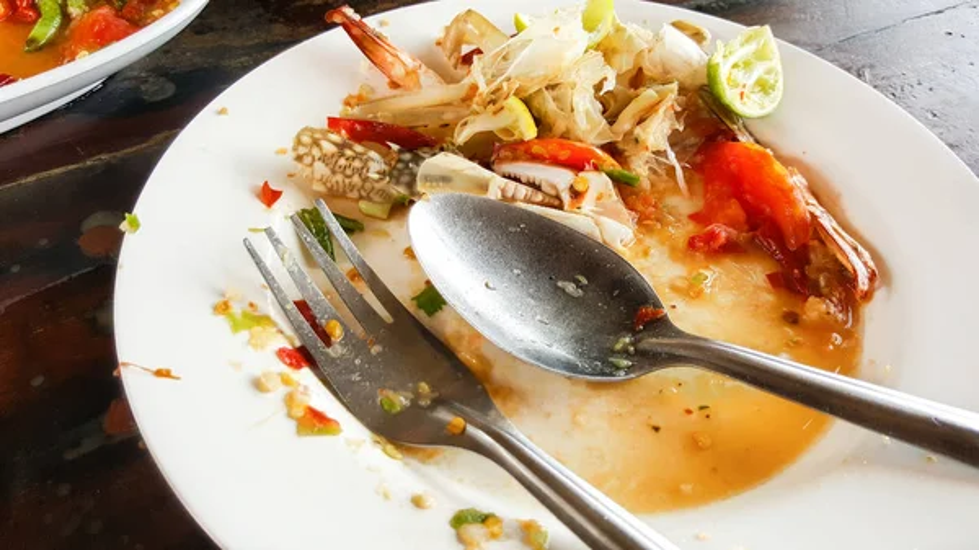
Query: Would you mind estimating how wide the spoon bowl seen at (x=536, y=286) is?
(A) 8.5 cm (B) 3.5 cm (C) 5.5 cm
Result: (B)
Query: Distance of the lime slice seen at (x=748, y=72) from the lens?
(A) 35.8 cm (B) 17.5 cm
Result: (A)
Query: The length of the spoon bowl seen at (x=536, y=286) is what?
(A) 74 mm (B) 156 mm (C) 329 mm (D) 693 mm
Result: (A)
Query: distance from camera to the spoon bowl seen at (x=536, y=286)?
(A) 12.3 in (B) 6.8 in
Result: (A)
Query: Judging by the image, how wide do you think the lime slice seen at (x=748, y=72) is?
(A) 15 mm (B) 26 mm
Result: (B)
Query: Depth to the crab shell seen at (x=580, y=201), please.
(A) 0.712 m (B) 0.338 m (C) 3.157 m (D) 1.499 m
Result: (B)
